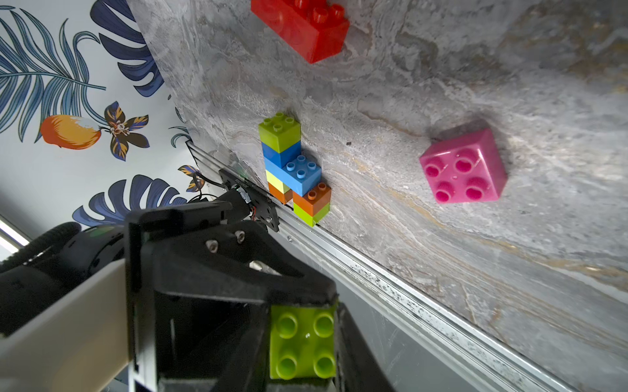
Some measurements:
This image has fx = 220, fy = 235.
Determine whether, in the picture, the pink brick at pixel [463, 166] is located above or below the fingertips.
Above.
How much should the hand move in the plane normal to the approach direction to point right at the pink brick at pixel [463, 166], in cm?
8.4 centimetres to the right and 4.7 centimetres up.
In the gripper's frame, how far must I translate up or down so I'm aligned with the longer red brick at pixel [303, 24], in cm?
11.3 centimetres up.
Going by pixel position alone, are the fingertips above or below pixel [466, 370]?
Above.
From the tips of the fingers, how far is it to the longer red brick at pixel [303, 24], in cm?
About 14.9 centimetres.
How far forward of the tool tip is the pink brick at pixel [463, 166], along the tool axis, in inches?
About 1.9 inches.
